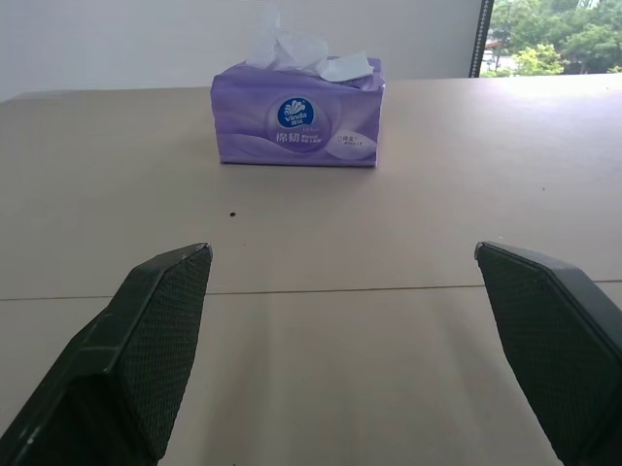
Input: From the camera, how far is the point at (41, 302)?
(1) 71 cm (2) 35 cm (3) 17 cm
Output: (3) 17 cm
Input: I need the depth offset of the point at (270, 86) relative to the point at (316, 351), please.
(1) 3 cm (2) 11 cm (3) 23 cm (4) 5 cm
Output: (2) 11 cm
Input: how far away is the point at (323, 375) from the camera in this shot
(1) 3 cm (2) 14 cm (3) 7 cm
Output: (2) 14 cm
